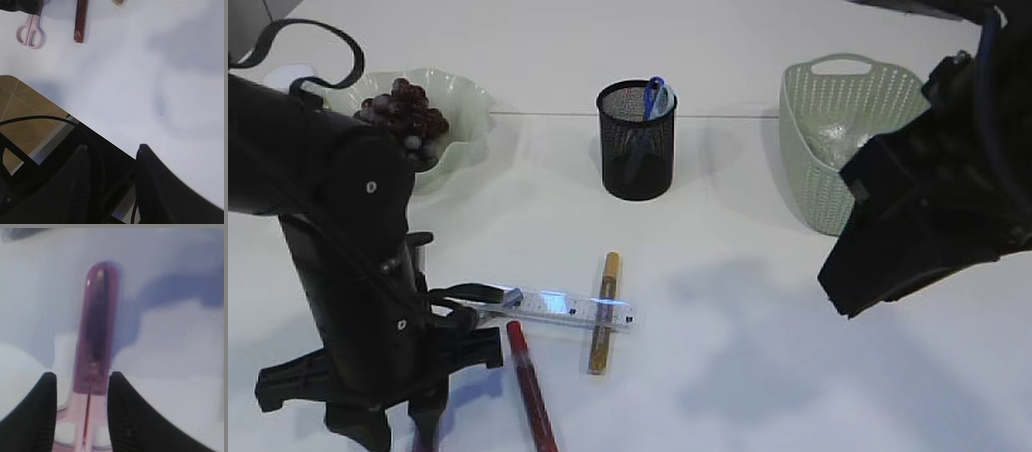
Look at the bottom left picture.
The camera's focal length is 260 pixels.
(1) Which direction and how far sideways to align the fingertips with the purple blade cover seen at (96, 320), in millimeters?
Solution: 7 mm right
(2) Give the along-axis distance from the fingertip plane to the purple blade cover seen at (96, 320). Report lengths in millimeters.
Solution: 16 mm
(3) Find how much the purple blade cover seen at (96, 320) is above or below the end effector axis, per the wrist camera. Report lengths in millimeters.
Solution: 29 mm up
